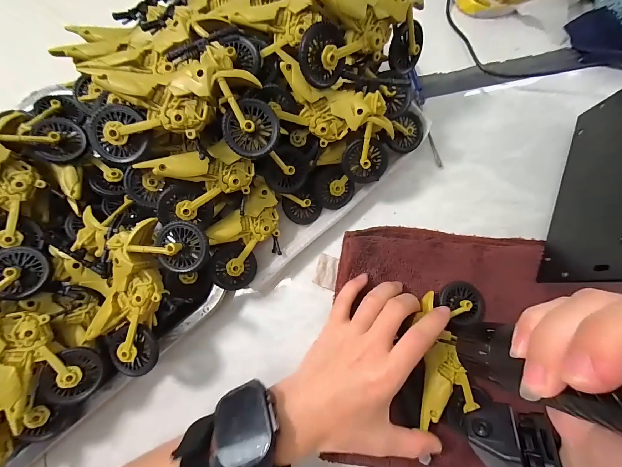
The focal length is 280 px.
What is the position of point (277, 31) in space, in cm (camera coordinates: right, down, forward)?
(-2.5, -15.1, 21.1)

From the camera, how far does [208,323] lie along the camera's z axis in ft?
0.824

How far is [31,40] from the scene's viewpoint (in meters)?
0.473

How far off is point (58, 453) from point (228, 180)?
0.879 feet

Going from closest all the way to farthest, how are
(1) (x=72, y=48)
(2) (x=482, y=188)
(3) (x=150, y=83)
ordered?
(3) (x=150, y=83) < (1) (x=72, y=48) < (2) (x=482, y=188)

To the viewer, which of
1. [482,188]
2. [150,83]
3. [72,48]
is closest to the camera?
[150,83]

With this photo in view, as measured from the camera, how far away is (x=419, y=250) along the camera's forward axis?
255 millimetres

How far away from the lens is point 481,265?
256mm

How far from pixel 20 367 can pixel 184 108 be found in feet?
0.676

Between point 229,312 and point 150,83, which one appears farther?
point 229,312

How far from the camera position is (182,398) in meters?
0.242

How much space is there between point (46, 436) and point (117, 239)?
15.3cm

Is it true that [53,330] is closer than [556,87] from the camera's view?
Yes

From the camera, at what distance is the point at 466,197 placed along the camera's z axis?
0.904ft

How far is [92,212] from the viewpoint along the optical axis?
23.0cm

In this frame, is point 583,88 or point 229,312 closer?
point 229,312

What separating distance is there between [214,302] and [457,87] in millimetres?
323

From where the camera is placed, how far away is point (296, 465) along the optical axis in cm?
23.4

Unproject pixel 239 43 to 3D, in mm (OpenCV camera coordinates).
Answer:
(-52, -137, 202)

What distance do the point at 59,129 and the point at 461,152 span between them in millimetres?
364

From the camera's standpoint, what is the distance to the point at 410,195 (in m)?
0.278

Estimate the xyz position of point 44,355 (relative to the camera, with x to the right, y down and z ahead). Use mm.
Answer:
(-187, 86, 197)

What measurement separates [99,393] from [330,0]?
12.86 inches
